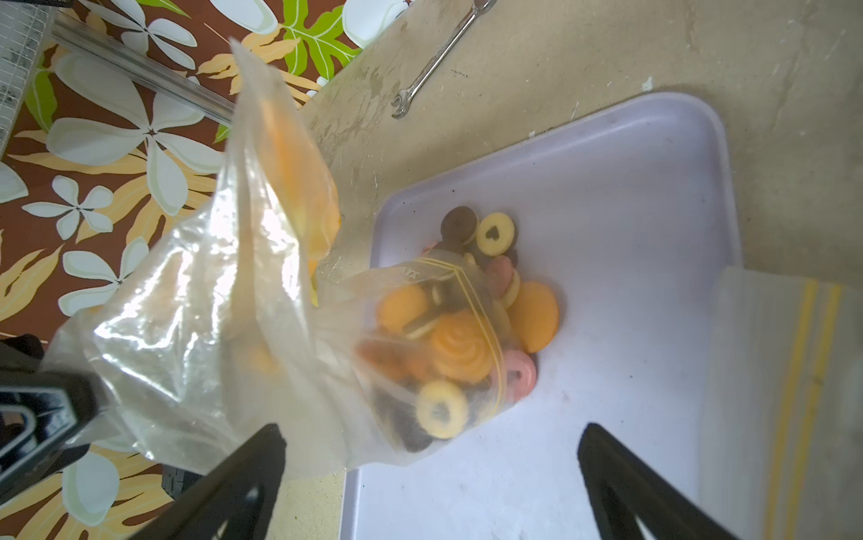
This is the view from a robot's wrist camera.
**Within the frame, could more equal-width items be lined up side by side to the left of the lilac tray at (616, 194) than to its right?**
Yes

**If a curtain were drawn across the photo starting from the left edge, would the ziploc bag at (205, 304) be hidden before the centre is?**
Yes

